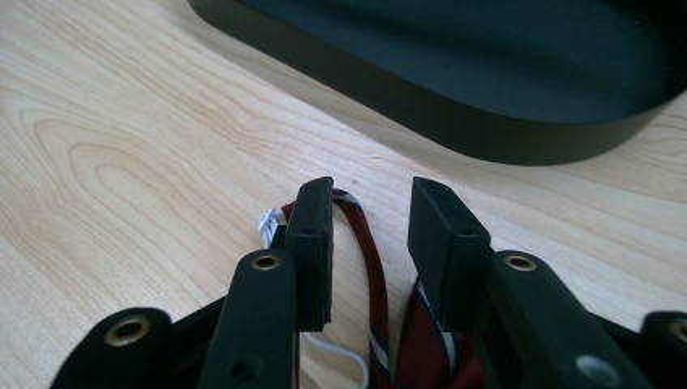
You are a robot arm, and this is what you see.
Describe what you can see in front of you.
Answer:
I see a light wood-grain surface with part of a dark, shallow tray at the top. My two black gripper jaws reach in from the bottom, and between and behind them is a dark red fabric item with striped edging. A bit of white string or cord is also visible near the left jaw.
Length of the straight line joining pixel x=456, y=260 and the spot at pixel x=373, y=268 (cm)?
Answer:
6.3 centimetres
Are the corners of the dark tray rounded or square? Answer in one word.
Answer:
Rounded
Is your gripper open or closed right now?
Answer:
My gripper is open, with a gap between its two jaws.
